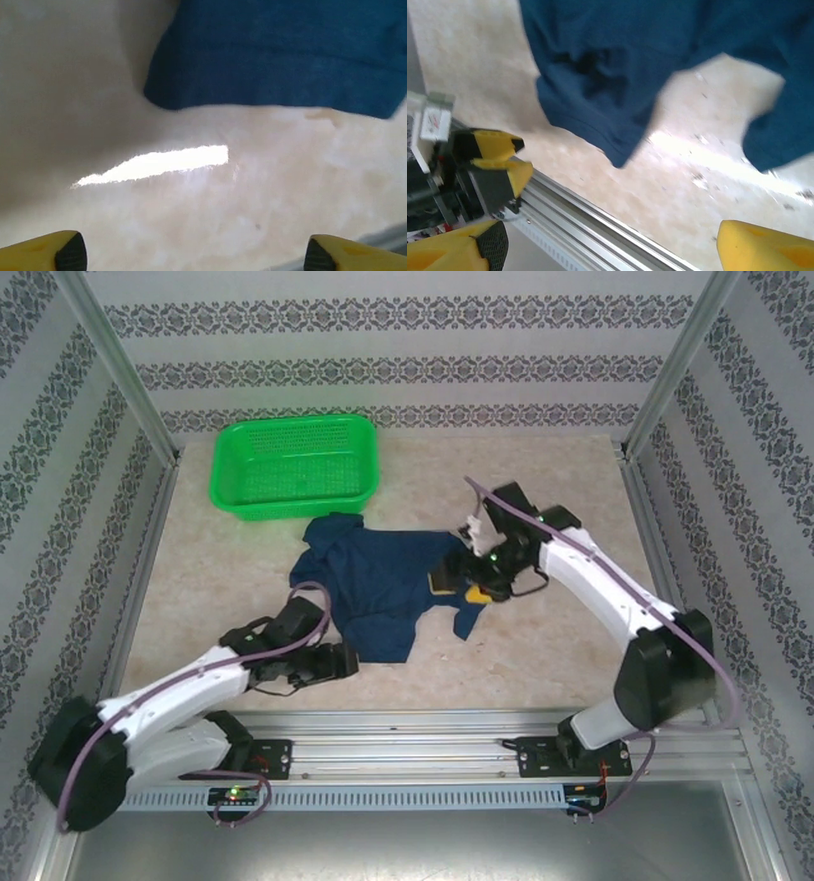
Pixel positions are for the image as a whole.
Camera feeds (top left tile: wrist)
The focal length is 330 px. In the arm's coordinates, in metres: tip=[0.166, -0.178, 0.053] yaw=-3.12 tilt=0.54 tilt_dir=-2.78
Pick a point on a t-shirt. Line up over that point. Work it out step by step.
T-shirt: at (307, 17)
Where the gripper would land: (144, 192)
Error right in the image ≈ 0.068 m
Error up in the image ≈ 0.066 m
Image right, in the arm's axes = (cos(yaw), sin(yaw)) = (cos(-3.12), sin(-3.12)) = (-1.000, -0.022)
Image up, in the arm's axes = (-sin(yaw), cos(yaw)) = (0.022, -1.000)
Move = error right * image right + error up * image up = 0.068 * (-1.000, -0.022) + 0.066 * (0.022, -1.000) = (-0.067, -0.067) m
Target = tip + move = (0.166, -0.178) + (-0.067, -0.067) = (0.099, -0.245) m
Distance to move = sqrt((-0.067)^2 + (-0.067)^2) = 0.095 m
Lined up before moving (within 0.02 m)? 0.095 >= 0.02, so no
